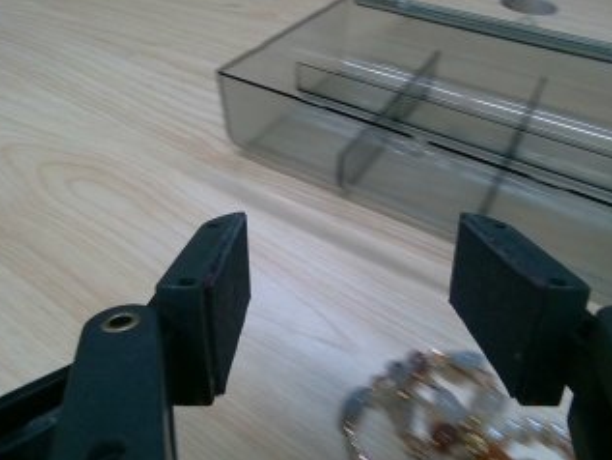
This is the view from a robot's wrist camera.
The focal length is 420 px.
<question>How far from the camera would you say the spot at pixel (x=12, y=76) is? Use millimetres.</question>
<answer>270 millimetres</answer>
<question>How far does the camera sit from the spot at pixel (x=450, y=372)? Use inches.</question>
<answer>5.2 inches</answer>
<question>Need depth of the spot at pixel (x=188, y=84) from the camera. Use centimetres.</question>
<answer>26.3 centimetres</answer>
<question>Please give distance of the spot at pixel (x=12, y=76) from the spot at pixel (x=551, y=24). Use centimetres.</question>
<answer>40.9 centimetres</answer>
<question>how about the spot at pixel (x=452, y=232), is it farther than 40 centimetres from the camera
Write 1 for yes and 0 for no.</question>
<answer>0</answer>
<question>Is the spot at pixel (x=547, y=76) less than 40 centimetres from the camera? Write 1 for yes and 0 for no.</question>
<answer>1</answer>
